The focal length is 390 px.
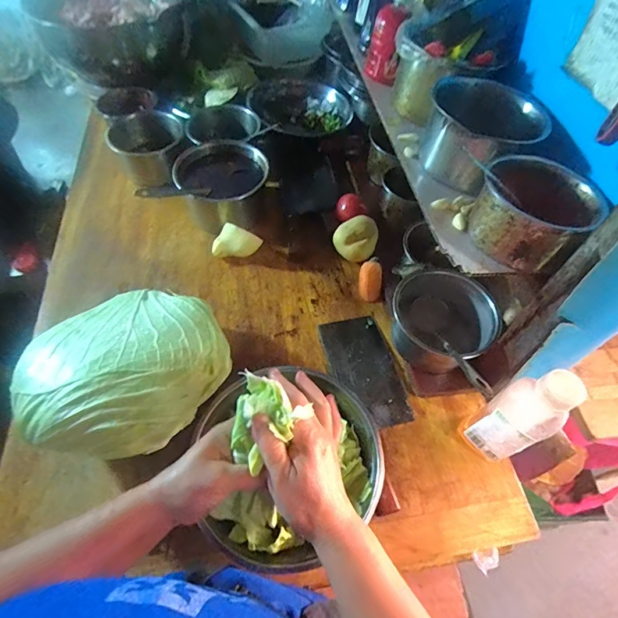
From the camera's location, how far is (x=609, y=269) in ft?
1.206

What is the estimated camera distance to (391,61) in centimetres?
65.9

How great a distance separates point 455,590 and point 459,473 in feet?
2.804

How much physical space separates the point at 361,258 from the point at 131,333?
1.352 ft

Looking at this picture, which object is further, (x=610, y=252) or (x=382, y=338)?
(x=382, y=338)

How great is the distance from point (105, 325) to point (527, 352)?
21.48 inches

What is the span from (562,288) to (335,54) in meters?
0.847

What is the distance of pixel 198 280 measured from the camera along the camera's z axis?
2.325 ft

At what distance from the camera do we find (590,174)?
464 millimetres

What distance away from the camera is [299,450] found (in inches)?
14.03

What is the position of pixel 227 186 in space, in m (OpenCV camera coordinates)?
(-0.161, -0.241, 0.773)

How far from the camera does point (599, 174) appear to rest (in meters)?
0.461

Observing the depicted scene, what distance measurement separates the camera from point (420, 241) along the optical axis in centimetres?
69.7

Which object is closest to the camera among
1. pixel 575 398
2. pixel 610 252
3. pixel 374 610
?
pixel 374 610

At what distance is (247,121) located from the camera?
0.872 m

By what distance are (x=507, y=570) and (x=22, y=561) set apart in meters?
1.304

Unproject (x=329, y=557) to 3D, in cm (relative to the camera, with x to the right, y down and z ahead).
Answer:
(1.7, 21.0, 33.2)

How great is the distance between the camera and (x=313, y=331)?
2.161 ft

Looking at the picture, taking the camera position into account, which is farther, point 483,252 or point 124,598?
point 483,252

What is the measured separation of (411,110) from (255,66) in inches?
19.44

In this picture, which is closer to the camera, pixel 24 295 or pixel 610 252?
pixel 610 252

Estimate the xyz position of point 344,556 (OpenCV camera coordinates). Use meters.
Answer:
(0.030, 0.208, 0.330)

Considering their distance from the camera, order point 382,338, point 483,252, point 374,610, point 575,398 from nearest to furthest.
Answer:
point 374,610
point 575,398
point 483,252
point 382,338
